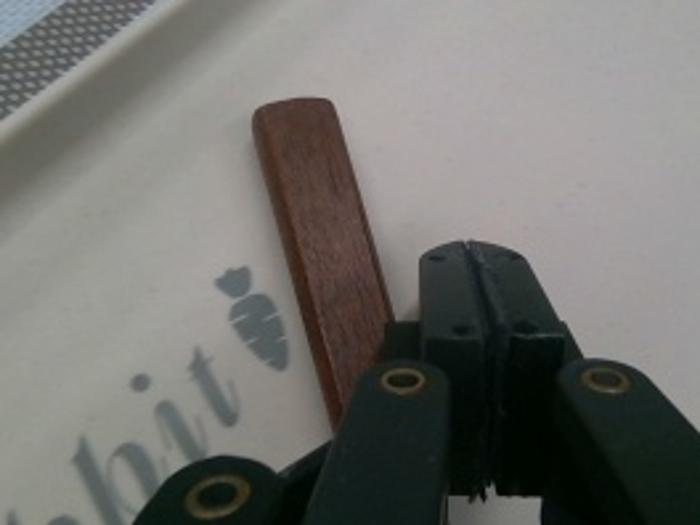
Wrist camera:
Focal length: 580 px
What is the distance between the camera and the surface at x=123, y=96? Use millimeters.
111 millimeters.

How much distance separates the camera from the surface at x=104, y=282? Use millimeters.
103 millimeters.

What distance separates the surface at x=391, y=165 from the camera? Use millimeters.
121 millimeters.

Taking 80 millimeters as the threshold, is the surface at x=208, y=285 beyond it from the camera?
Yes.

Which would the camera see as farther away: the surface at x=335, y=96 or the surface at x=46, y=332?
The surface at x=335, y=96.

